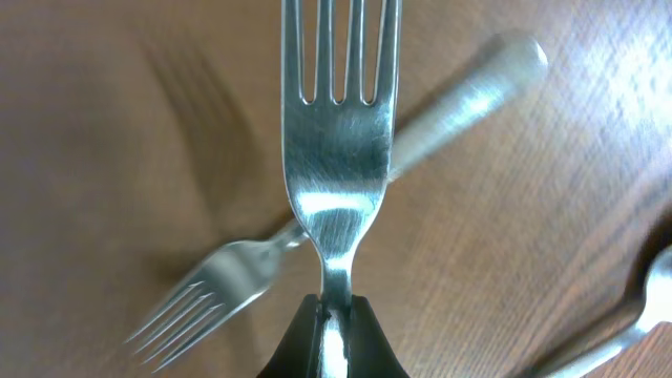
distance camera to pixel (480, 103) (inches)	5.0
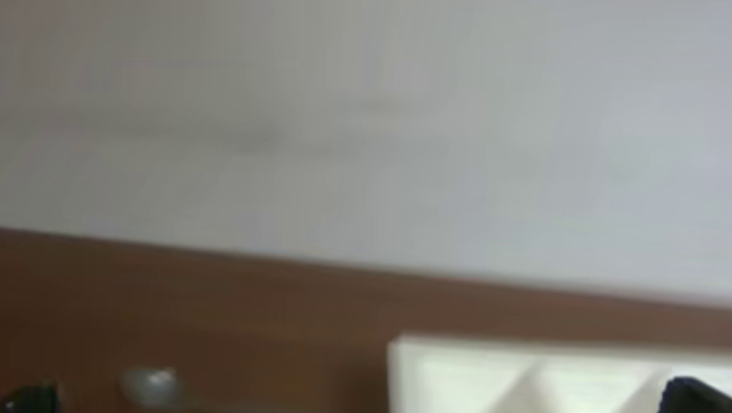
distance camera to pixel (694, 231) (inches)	24.2
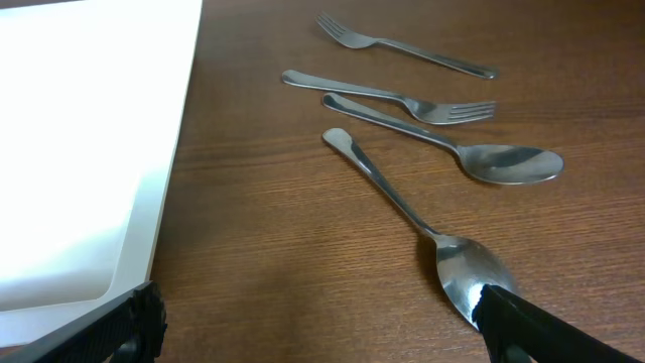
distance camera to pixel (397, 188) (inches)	9.4
